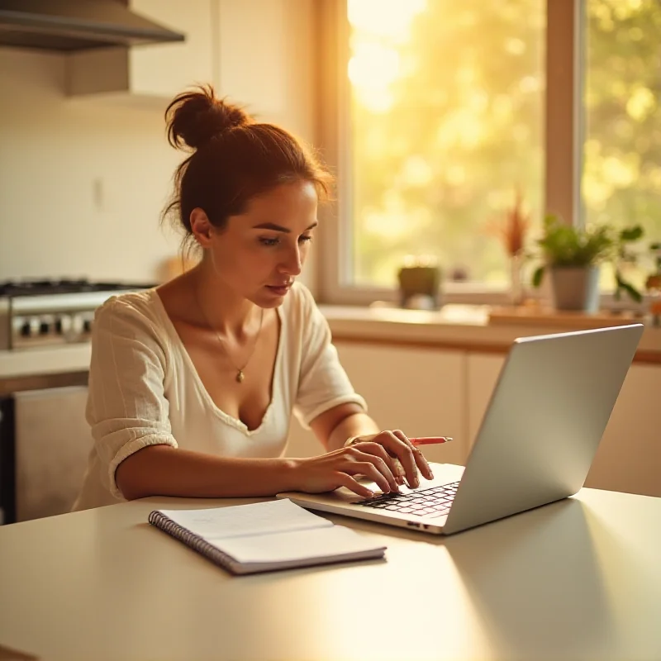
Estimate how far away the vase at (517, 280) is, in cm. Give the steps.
Edge pixels: (516, 255), (518, 304)
Real size parallel to the image plane ~ 16.0 cm
Size in the image = sqrt((518 - 516)**2 + (304 - 255)**2) = 49 px
Focal length ~ 1030 px
Distance = focal length * real size / size in the image = 1030 * 16.0 / 49 = 336.3 cm
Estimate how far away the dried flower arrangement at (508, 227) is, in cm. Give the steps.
Edge pixels: (517, 190), (517, 256)
Real size parallel to the image plane ~ 21.2 cm
Size in the image = 256 - 190 = 66 px
Distance = focal length * real size / size in the image = 1030 * 21.2 / 66 = 330.8 cm
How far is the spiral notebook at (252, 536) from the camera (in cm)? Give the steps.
Edge pixels: (149, 515), (384, 552)
Real size parallel to the image plane ~ 27.6 cm
Size in the image = sqrt((384 - 149)**2 + (552 - 515)**2) = 238 px
Distance = focal length * real size / size in the image = 1030 * 27.6 / 238 = 119.4 cm
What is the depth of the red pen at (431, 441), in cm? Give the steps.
Edge pixels: (410, 442), (452, 439)
Real size parallel to the image plane ~ 6.2 cm
Size in the image = sqrt((452 - 410)**2 + (442 - 439)**2) = 42 px
Distance = focal length * real size / size in the image = 1030 * 6.2 / 42 = 152.0 cm
